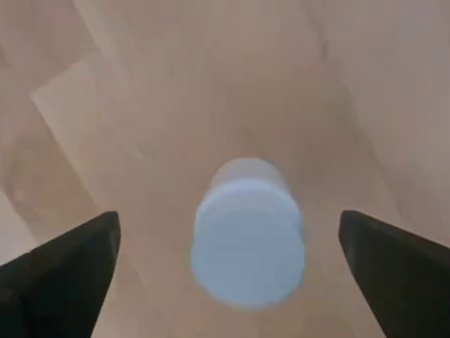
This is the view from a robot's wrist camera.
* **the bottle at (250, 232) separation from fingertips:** 1.2 cm.
